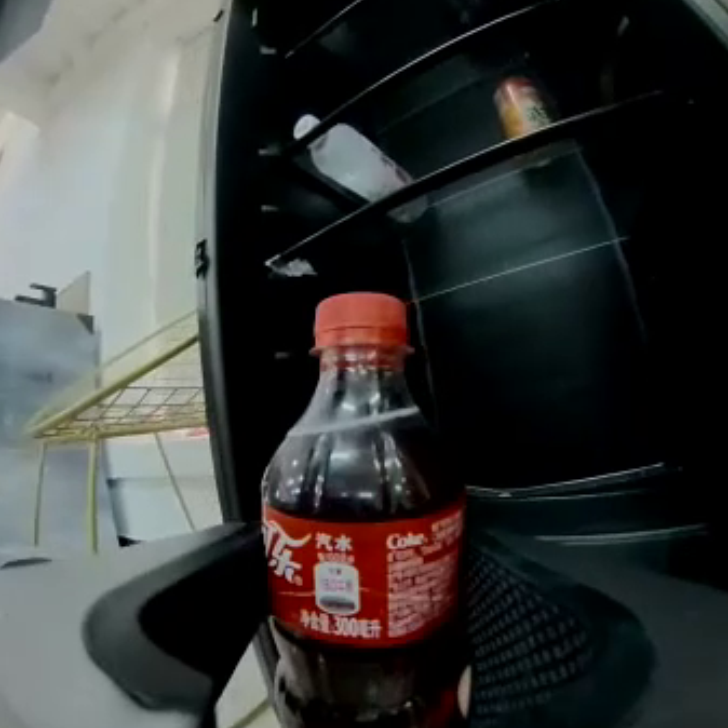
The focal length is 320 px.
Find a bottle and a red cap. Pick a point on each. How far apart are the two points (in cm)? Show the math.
Bottle: at (359, 489), depth ≈ 7.3 cm
Red cap: at (355, 316), depth ≈ 9.1 cm
Difference across the image ≈ 4.3 cm
Depth difference = 9.1 - 7.3 = 1.8 cm
Distance = √(difference across the image² + depth difference²) = √(4.3² + 1.8²) = 4.7 cm
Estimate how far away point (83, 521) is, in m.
0.71
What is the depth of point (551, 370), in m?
0.36
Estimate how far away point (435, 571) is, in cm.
7.6
